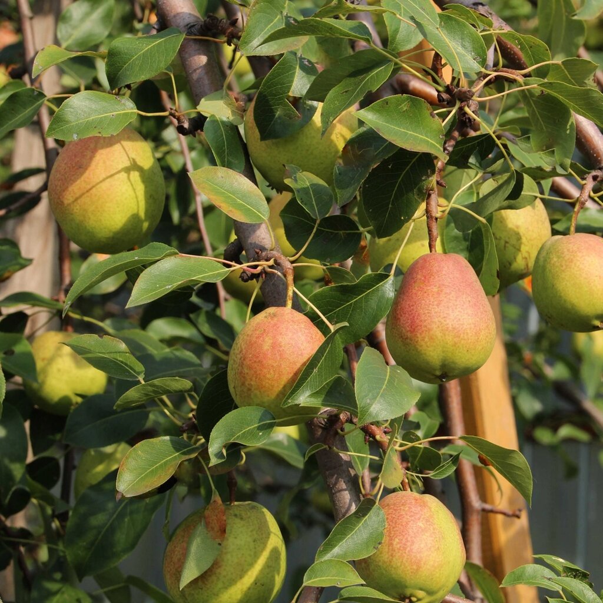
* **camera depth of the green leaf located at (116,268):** 76 cm
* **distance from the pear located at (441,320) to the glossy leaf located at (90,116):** 28 cm
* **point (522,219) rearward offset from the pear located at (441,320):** 19 cm
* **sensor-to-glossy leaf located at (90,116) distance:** 84 cm
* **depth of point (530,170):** 88 cm
